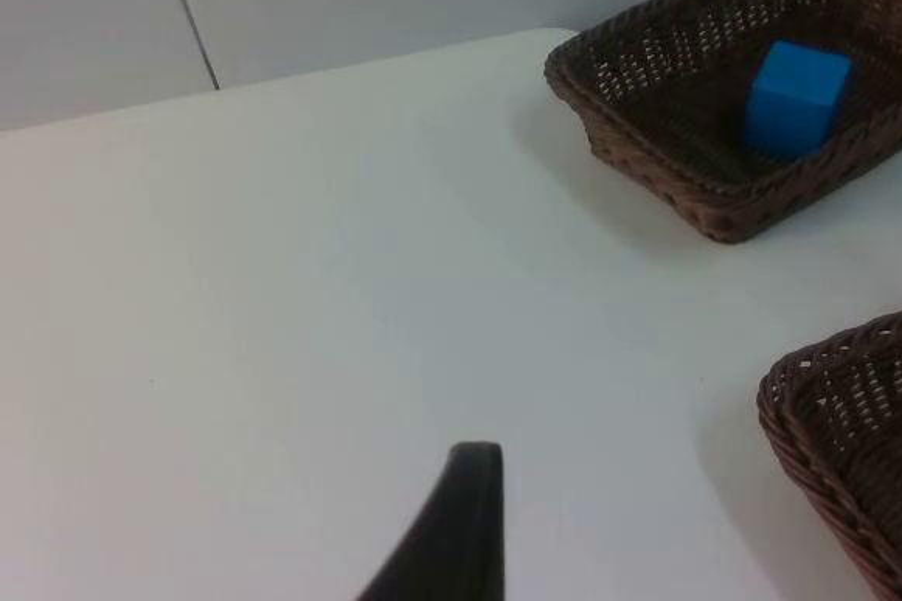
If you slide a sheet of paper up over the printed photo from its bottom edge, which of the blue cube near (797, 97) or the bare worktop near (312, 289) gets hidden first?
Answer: the bare worktop
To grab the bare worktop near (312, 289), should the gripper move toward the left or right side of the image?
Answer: left
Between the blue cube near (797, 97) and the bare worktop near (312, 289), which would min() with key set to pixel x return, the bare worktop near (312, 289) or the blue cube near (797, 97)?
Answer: the bare worktop
